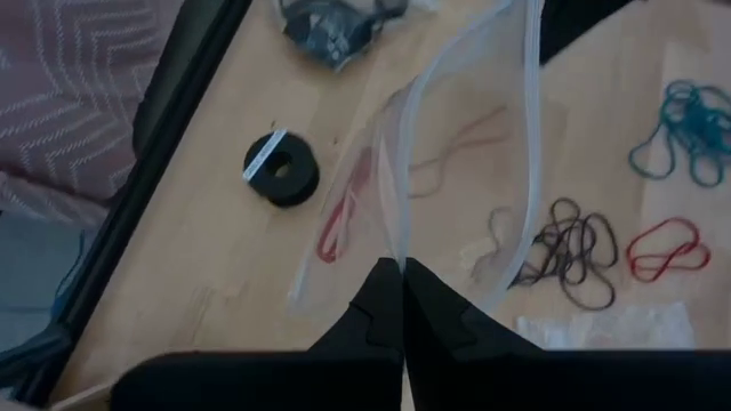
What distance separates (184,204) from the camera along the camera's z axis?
0.375 metres

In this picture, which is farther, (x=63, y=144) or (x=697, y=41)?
(x=63, y=144)

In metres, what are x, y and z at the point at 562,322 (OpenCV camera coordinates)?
(0.176, 0.103, 0.332)

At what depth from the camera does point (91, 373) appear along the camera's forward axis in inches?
13.15

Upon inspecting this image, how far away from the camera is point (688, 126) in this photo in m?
0.378

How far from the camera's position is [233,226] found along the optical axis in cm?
36.7

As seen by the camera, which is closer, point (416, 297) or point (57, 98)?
point (416, 297)

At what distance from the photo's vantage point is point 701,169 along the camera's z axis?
1.203 ft

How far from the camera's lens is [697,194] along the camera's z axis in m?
0.360

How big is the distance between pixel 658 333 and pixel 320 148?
0.360 meters

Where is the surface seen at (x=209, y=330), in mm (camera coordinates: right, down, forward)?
(-147, 113, 341)

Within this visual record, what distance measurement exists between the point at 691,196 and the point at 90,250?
58.2 centimetres

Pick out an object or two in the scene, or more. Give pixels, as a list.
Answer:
- red band (340, 217)

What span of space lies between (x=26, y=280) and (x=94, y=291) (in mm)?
1060

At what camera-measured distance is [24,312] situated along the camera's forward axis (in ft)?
3.469

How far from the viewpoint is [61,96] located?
87.8 centimetres

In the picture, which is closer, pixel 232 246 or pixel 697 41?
pixel 232 246

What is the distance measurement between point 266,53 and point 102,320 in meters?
0.324
